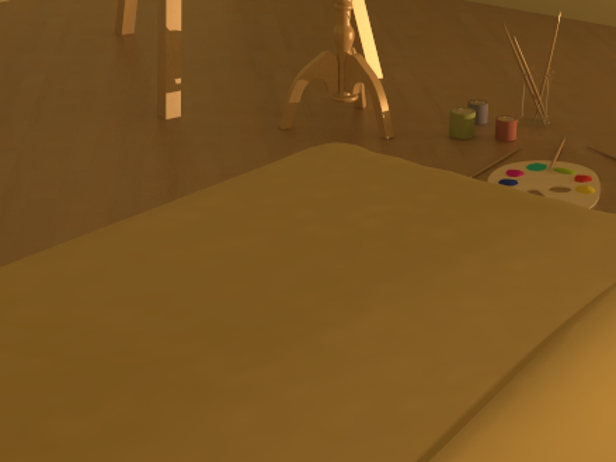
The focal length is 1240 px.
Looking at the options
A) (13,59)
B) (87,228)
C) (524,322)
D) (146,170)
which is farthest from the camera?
(13,59)

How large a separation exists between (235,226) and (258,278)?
18cm

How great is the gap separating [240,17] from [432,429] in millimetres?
3794

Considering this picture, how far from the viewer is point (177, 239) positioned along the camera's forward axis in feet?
5.73

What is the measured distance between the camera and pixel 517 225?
1.77 metres

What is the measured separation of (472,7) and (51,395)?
158 inches

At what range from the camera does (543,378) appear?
4.01 feet

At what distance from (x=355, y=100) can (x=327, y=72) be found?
115 mm

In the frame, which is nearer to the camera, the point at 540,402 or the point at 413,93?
the point at 540,402

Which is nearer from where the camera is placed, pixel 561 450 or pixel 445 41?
pixel 561 450

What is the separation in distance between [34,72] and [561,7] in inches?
81.6

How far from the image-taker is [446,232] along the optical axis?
69.3 inches

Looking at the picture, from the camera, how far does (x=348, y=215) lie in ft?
5.96

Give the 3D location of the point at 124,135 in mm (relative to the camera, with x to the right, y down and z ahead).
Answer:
(-502, -262, 3549)

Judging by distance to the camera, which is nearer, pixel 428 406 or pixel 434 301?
pixel 428 406

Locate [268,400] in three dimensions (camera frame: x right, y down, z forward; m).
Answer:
(-0.04, 0.18, 1.33)

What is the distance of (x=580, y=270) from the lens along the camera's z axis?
1.63 metres

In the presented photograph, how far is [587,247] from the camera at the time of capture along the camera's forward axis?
1.70 meters

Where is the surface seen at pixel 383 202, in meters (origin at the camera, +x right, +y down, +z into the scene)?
(0.11, -0.04, 1.86)

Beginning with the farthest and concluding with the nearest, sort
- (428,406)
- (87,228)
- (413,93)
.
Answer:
(413,93), (87,228), (428,406)

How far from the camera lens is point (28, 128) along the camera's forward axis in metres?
3.61

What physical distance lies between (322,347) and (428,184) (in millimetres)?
563

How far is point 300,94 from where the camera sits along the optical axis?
3.57 meters
